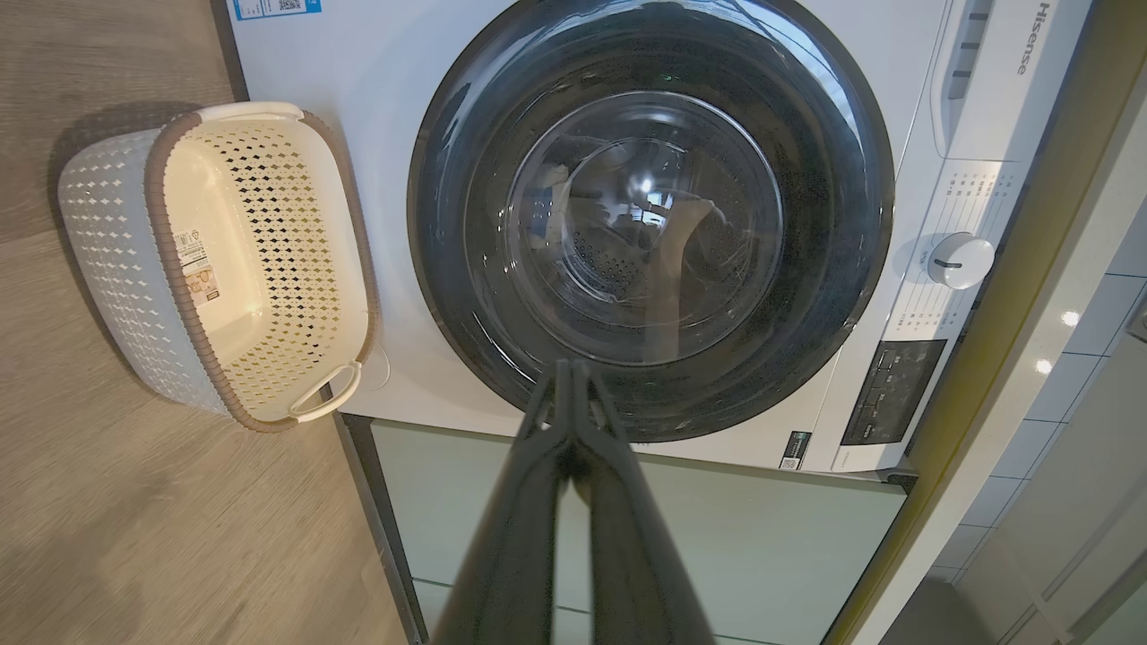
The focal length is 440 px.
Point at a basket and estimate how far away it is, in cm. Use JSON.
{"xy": [209, 202], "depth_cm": 46.4}
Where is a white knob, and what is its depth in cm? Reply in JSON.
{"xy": [961, 258], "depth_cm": 40.3}
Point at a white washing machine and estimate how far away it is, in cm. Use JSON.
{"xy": [639, 159], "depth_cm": 44.7}
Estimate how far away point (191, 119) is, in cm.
31.0
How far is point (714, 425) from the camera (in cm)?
48.6
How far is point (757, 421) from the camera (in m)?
0.520
